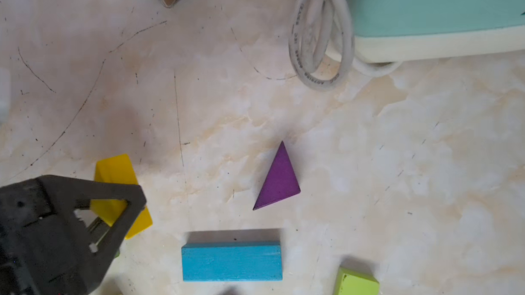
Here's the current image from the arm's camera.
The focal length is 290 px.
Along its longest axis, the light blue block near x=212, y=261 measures 0.089m.
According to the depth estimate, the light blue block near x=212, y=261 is 0.257m from the camera.
